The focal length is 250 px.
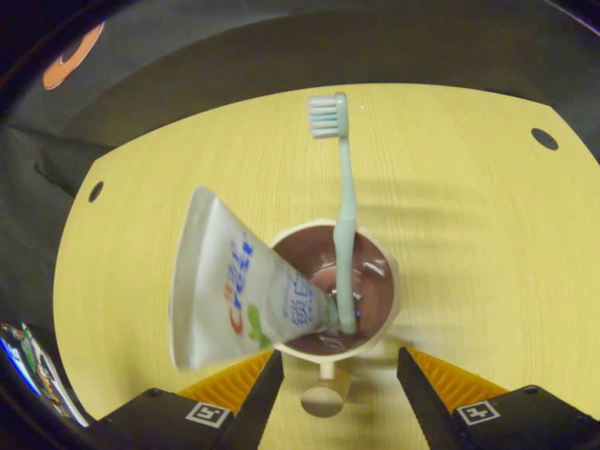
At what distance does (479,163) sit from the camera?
225mm

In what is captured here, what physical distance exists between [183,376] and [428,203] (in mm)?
331

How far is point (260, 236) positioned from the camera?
24.5 cm

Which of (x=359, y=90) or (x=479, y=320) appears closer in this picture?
(x=479, y=320)

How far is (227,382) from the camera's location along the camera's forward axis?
94 millimetres

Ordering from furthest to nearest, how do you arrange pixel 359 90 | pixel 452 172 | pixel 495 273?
pixel 359 90 → pixel 452 172 → pixel 495 273

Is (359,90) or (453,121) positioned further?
(359,90)

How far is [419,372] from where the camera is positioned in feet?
0.30

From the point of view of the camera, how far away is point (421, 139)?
25.8 cm

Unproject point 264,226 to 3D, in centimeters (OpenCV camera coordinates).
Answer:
(-3.6, 0.1, 24.9)

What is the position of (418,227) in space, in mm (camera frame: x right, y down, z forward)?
(110, 1, 211)

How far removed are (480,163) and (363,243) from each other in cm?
22.5

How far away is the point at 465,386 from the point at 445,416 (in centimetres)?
2.7

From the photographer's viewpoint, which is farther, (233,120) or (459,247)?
(233,120)

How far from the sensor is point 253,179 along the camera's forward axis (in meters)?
0.28

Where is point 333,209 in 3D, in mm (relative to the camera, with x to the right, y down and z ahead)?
(32, -18, 241)

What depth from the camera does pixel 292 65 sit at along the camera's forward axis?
31.0 cm

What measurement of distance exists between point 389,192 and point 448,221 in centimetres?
6.8

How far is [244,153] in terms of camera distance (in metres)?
0.30

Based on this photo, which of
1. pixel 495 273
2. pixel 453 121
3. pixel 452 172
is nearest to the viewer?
pixel 495 273

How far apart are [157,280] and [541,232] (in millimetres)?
444

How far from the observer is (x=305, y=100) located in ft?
1.12

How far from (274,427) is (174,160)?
0.41 m
